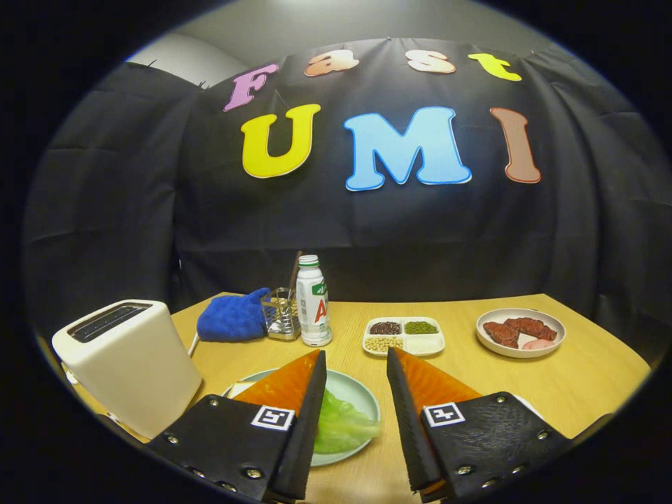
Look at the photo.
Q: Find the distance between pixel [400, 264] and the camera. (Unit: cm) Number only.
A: 61.8
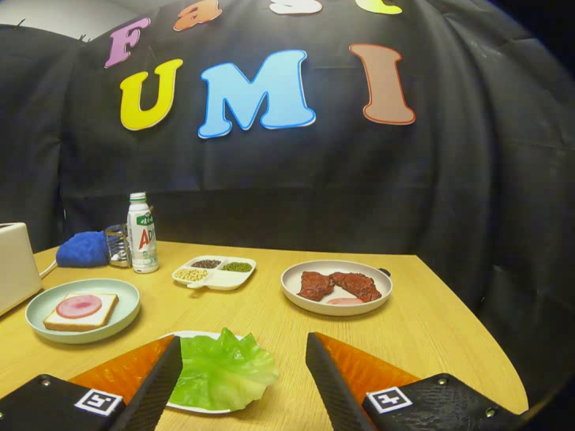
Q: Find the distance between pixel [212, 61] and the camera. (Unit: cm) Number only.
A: 69.2
